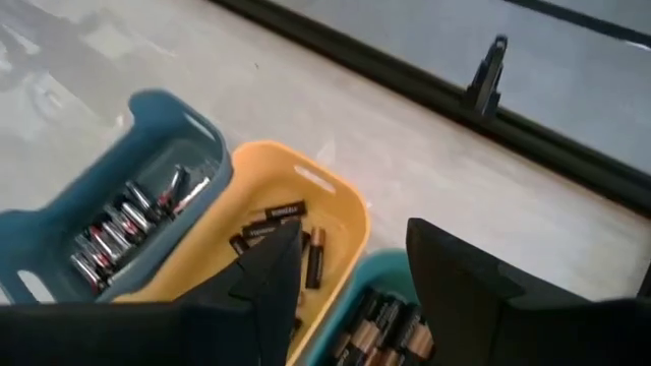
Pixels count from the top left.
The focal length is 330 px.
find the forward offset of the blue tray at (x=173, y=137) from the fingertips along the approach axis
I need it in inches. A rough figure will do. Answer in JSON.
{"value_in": 7}
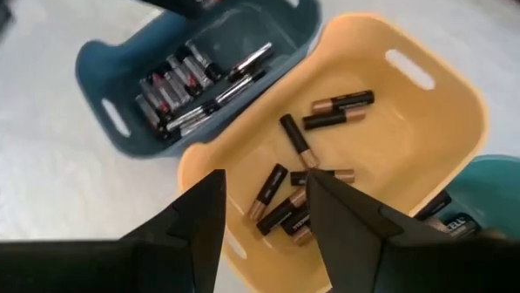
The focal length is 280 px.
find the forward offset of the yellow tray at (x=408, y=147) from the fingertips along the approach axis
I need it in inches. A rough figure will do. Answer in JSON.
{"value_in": 3}
